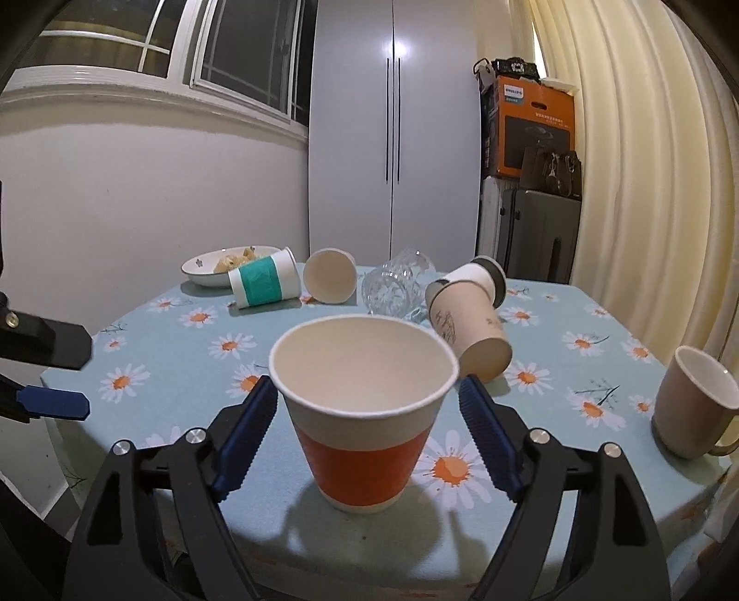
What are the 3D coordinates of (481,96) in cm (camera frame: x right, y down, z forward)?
(66.4, -120.6, 119.4)

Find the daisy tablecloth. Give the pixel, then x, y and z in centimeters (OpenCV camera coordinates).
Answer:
(545, 351), at (20.6, 5.0, 27.6)

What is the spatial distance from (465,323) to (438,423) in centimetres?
8.8

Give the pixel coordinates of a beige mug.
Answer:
[693,402]

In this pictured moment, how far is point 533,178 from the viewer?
38.98 inches

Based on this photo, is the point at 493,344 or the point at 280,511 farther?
the point at 493,344

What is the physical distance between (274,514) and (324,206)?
1.68m

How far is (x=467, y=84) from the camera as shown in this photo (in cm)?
117.9

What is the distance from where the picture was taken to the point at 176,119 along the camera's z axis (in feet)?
1.86

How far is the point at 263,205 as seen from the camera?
47.08 inches

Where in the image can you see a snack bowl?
(216, 266)

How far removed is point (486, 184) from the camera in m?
1.38

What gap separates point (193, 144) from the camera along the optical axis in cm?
68.0

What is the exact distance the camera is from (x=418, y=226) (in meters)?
1.58

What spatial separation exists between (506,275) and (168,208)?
1.35 m

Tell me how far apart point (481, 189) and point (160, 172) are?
1.54m

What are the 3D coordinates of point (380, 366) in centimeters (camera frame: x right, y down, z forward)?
(0.7, 3.0, 14.1)

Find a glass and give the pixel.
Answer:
[395,288]

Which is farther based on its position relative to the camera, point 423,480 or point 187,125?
point 187,125

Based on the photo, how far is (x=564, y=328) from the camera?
0.32 meters

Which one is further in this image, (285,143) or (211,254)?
(285,143)
